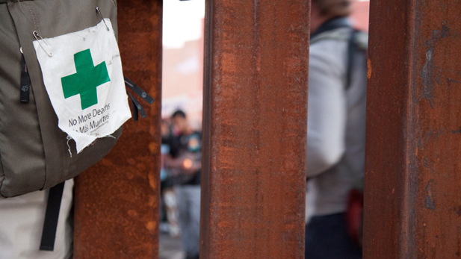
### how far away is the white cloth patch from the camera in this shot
74.9 centimetres

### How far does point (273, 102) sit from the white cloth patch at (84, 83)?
27.2 centimetres

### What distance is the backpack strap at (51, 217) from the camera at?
83.6 centimetres

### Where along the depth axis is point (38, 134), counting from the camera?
72.7 centimetres

